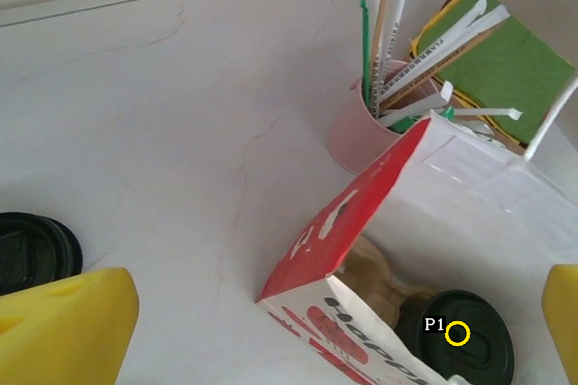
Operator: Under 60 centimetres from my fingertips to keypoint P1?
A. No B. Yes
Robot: B
